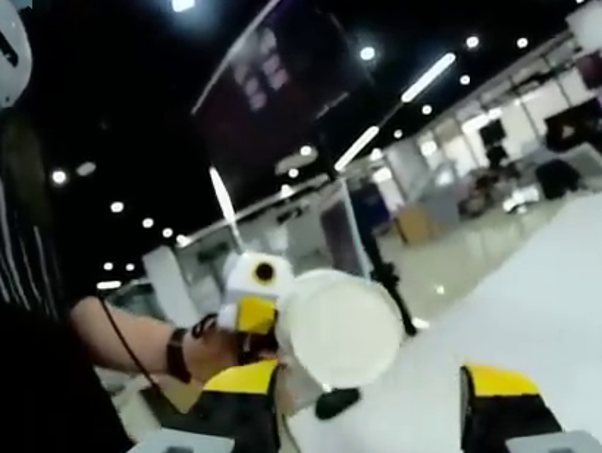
what depth is point 476,380 at
=> The depth is 0.08 meters.
what depth is point 519,359 at
=> The depth is 0.35 meters.
what depth is point 285,237 at
=> The depth is 5.74 meters.
